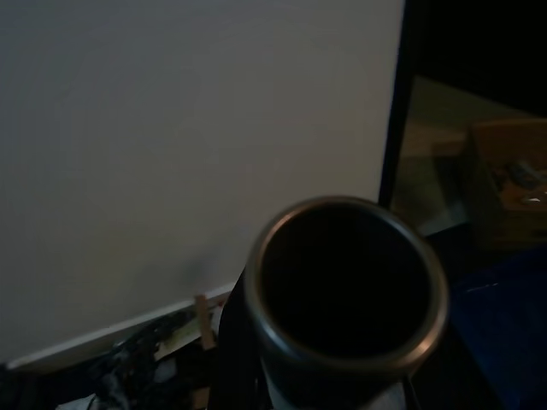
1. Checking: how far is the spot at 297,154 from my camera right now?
509 millimeters
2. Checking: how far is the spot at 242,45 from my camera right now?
365 millimeters
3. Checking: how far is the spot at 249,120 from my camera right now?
441 millimeters
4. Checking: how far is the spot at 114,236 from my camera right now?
514 millimeters
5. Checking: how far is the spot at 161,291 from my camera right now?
655 millimeters
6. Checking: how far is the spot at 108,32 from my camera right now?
317 millimeters
